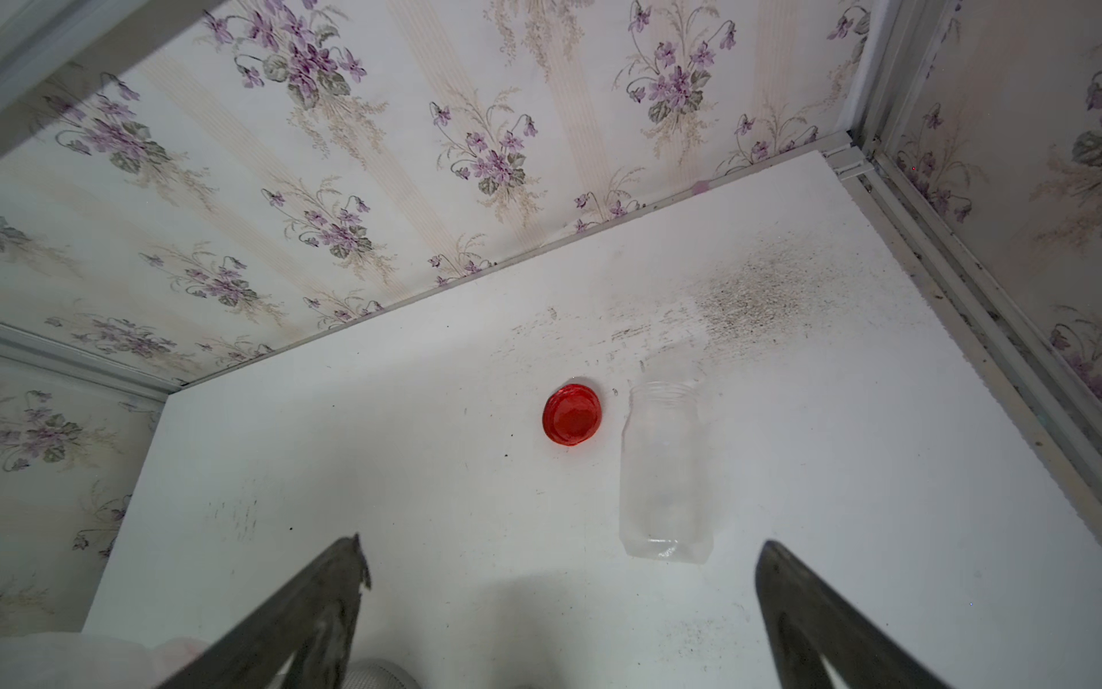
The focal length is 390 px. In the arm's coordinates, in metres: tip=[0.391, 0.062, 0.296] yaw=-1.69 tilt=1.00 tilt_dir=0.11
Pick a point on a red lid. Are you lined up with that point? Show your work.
Red lid: pixel (571, 412)
Spot straight below the gripper: (670, 568)
Offset right in the image ≈ -0.086 m
Offset up in the image ≈ 0.141 m
Image right, in the arm's axes = (cos(yaw), sin(yaw)) = (cos(-1.69), sin(-1.69)) = (-0.119, -0.993)
Image up, in the arm's axes = (-sin(yaw), cos(yaw)) = (0.993, -0.119)
Move = offset right × image right + offset up × image up = -0.086 × (-0.119, -0.993) + 0.141 × (0.993, -0.119) = (0.150, 0.069) m
Target = tip + move = (0.391, 0.062) + (0.150, 0.069) = (0.541, 0.131) m
Distance to move = √(0.150² + 0.069²) = 0.165 m
Lined up (within 0.02 m)? 0.165 ≥ 0.02, so no
